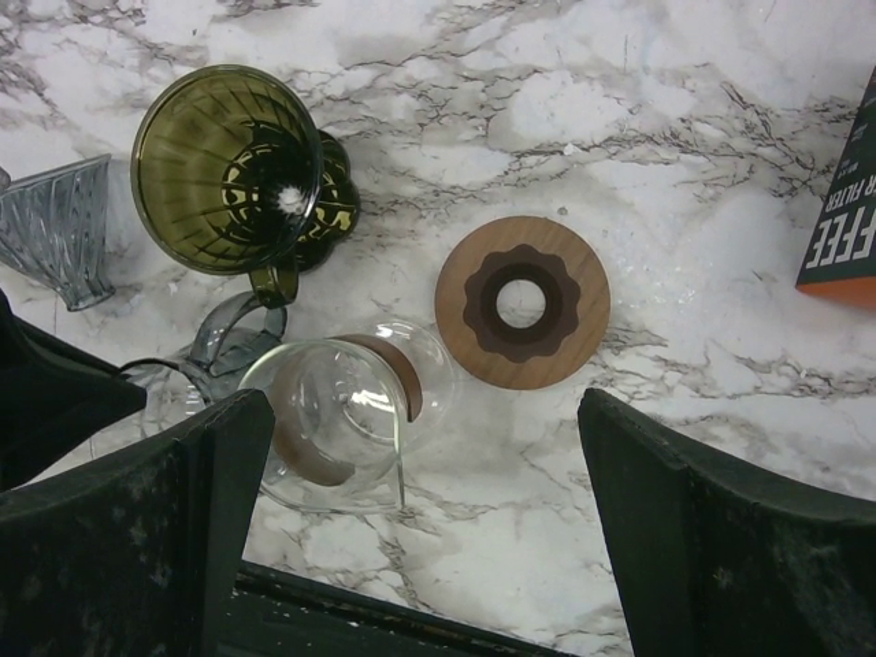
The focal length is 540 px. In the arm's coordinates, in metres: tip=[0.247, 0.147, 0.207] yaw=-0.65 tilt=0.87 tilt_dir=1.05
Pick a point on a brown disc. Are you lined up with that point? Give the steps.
Brown disc: at (534, 249)
Going straight down, the gripper lands at: (477, 362)
Error right in the picture ≈ 0.034 m
Error up in the picture ≈ 0.064 m
Picture right, in the arm's axes = (cos(yaw), sin(yaw)) = (cos(-0.65), sin(-0.65)) = (0.796, -0.605)
Picture up, in the arm's axes = (-sin(yaw), cos(yaw)) = (0.605, 0.796)
Move = error right × picture right + error up × picture up = 0.034 × (0.796, -0.605) + 0.064 × (0.605, 0.796) = (0.066, 0.030) m
Target = tip + move = (0.247, 0.147) + (0.066, 0.030) = (0.313, 0.177) m
Length of the move = √(0.066² + 0.030²) = 0.072 m
Lined up (within 0.02 m)? 0.072 ≥ 0.02, so no
